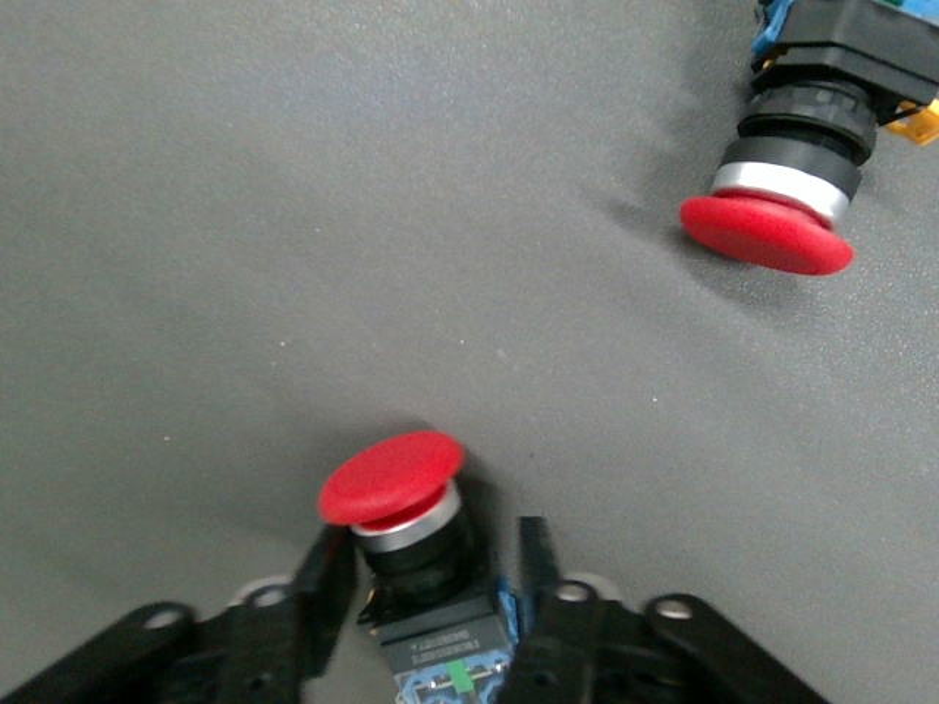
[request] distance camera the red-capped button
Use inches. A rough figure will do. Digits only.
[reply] 5
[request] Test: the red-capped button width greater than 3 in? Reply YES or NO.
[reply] NO.
